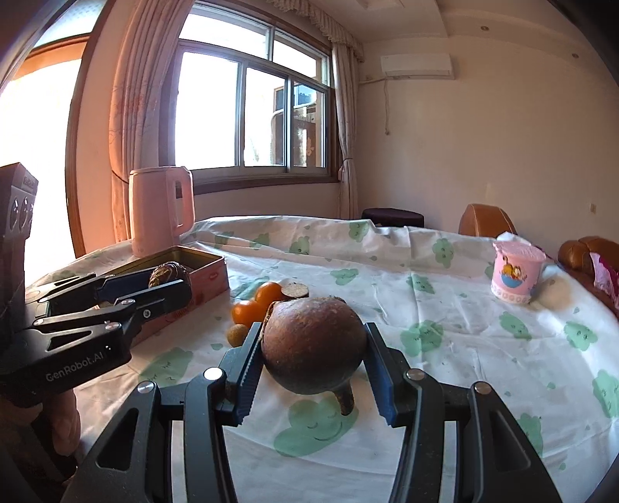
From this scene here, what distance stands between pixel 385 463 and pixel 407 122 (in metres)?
2.717

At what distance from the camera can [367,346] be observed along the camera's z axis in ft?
0.318

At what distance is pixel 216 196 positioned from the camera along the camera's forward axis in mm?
1364

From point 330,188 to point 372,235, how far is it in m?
1.998

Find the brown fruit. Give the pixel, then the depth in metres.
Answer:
(166,272), 0.142 metres

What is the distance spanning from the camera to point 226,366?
8.0 cm

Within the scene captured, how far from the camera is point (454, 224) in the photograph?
209.0 centimetres

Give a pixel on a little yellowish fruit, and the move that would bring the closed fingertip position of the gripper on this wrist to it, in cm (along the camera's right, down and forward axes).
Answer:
[237,333], offset (-7.3, 2.8, 8.5)

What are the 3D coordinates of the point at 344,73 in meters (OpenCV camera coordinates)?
(0.331, -1.989, 1.827)

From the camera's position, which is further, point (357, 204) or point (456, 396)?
point (357, 204)

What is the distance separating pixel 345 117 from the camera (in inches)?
79.37

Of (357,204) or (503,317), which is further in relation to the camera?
(357,204)

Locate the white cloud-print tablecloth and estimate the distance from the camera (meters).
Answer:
(444,348), 0.208 meters

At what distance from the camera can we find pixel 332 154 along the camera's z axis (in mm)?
2265

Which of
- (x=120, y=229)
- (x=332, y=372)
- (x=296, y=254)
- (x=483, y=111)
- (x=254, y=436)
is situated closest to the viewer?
(x=332, y=372)

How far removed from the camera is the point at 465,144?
1759mm

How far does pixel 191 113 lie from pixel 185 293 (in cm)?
152.5

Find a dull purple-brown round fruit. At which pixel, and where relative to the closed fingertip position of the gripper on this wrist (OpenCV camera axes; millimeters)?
[313, 344], offset (-1, -7, -43)

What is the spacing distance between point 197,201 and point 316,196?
118.9 centimetres

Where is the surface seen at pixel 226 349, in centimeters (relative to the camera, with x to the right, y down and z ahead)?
(-8.7, 8.3, 21.8)

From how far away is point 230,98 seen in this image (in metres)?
1.292
